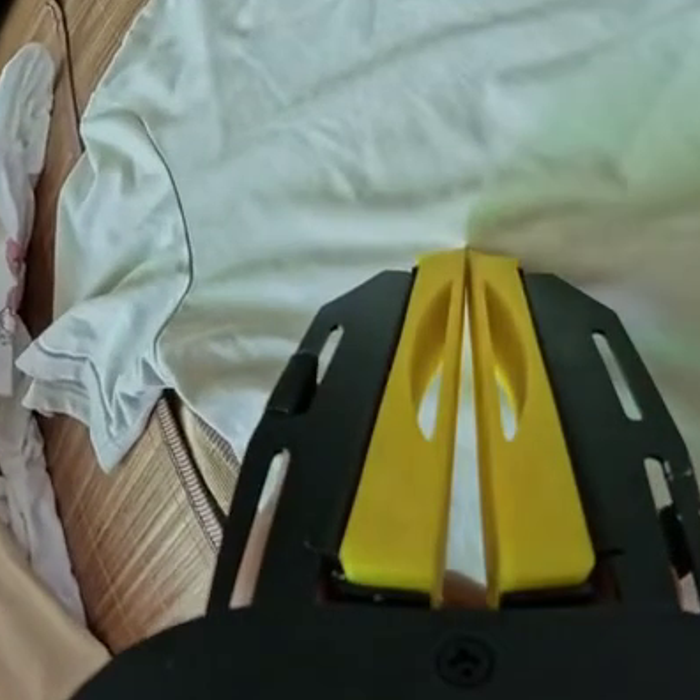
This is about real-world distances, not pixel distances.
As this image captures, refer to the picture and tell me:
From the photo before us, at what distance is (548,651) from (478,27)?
0.234m

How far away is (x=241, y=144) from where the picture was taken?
0.273m

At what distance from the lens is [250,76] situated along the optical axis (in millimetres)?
277

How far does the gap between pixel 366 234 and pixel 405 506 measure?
6.43 inches

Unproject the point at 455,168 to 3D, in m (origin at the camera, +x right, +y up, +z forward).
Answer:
(0.042, 0.075, 0.195)

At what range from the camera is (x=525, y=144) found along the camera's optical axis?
0.581 ft

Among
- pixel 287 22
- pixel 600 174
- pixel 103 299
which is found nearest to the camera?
pixel 600 174

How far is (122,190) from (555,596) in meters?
0.376

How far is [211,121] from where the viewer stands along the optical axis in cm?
29.2

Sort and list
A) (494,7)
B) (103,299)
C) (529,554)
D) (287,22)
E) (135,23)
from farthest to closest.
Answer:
(135,23)
(103,299)
(287,22)
(494,7)
(529,554)

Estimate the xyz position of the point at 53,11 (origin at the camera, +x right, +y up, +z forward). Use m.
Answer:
(-0.512, 0.503, 0.625)

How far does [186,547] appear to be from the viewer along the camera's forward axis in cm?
29.7

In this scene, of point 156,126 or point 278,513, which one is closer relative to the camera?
point 278,513

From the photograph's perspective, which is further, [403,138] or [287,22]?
[287,22]

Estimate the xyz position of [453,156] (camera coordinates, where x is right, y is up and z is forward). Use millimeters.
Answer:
(42, 81, 196)

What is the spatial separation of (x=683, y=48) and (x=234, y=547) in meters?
0.211

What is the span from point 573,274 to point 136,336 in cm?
24.8

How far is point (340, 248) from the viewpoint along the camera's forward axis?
0.226m

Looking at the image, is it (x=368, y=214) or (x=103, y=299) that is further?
(x=103, y=299)

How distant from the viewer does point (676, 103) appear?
14.1cm

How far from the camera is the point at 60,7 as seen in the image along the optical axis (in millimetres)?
624

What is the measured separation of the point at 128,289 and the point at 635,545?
31.1 cm

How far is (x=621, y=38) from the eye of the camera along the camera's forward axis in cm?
15.2
